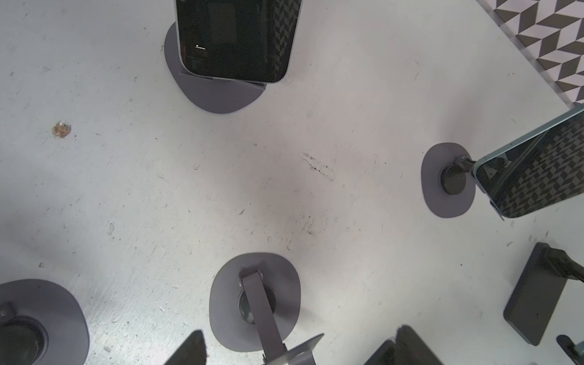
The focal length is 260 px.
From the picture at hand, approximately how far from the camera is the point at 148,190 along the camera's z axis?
0.683 ft

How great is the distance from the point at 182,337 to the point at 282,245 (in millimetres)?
110

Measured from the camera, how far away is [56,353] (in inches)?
7.15

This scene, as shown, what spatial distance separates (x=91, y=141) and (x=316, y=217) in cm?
19.5

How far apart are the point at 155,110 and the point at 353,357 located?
11.13 inches

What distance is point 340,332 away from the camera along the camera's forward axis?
0.822 ft

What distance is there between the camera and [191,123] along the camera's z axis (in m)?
0.221

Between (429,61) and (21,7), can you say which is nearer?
(21,7)

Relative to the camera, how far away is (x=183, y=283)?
21.1cm

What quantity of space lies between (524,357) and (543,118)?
0.306m

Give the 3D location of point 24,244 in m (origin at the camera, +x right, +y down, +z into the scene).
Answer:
(-0.190, 0.042, 0.182)

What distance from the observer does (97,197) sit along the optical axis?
0.646ft

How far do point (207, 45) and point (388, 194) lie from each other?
214 millimetres

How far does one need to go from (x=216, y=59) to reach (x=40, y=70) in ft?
0.445

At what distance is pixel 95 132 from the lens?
200 mm

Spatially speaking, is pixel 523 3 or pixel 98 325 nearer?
pixel 98 325

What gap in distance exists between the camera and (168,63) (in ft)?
0.717

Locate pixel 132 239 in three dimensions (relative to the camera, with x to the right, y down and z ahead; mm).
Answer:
(-126, 43, 202)

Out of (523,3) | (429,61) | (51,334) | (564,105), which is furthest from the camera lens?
(564,105)

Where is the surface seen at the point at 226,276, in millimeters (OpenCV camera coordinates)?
(-56, 78, 221)

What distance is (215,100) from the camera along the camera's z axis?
8.98 inches

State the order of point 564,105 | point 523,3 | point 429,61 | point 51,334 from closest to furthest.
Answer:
1. point 51,334
2. point 429,61
3. point 523,3
4. point 564,105

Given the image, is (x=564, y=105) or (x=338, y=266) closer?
(x=338, y=266)
